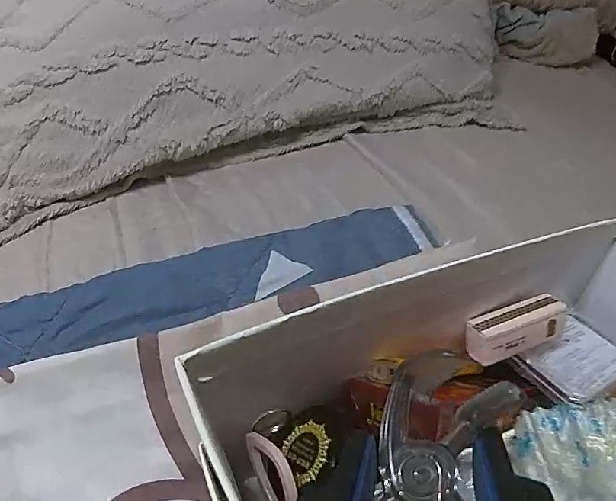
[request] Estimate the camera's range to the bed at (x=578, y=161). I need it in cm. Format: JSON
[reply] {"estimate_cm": 52.8}
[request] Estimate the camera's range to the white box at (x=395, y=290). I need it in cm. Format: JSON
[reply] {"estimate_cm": 18.4}
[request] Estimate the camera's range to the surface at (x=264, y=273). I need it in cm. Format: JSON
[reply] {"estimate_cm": 31.8}
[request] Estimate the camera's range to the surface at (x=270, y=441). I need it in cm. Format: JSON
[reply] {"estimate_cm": 18.7}
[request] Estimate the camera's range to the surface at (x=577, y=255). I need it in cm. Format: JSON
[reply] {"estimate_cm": 23.9}
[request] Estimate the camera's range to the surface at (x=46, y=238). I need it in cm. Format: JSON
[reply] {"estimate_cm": 37.8}
